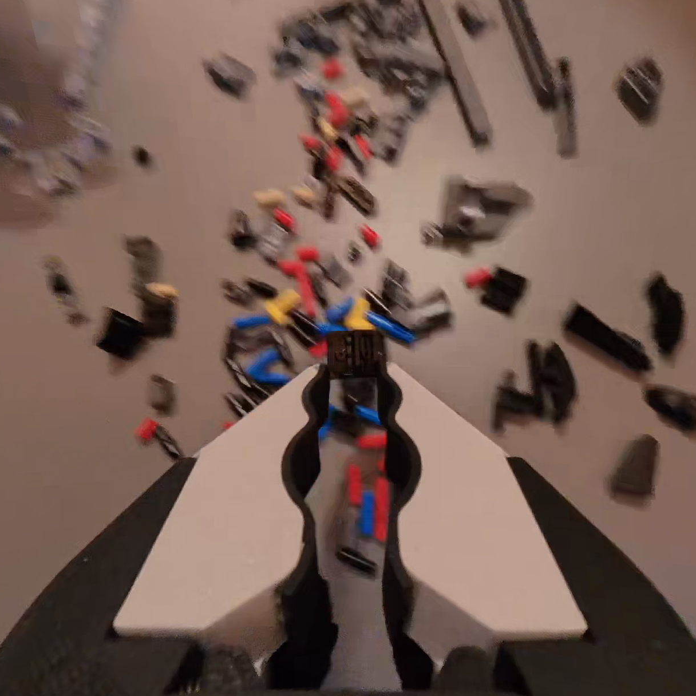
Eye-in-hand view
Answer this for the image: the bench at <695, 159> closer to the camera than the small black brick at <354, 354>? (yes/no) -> No
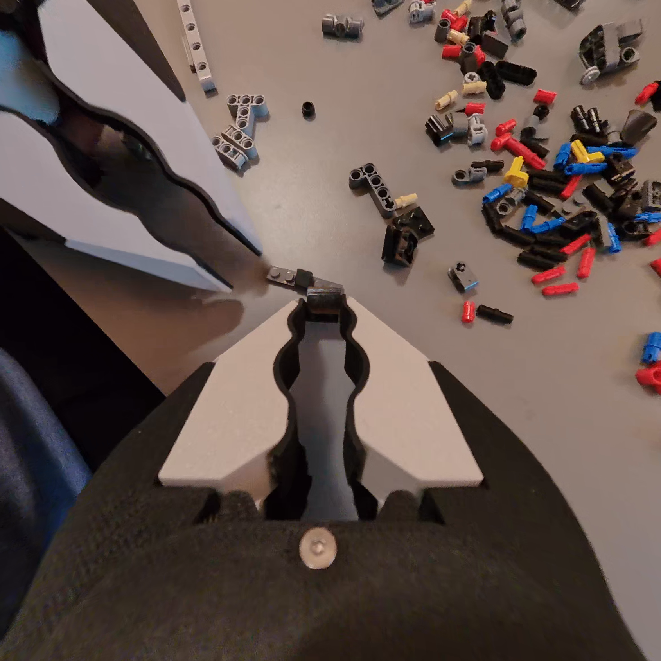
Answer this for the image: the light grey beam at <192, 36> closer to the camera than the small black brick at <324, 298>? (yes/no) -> No
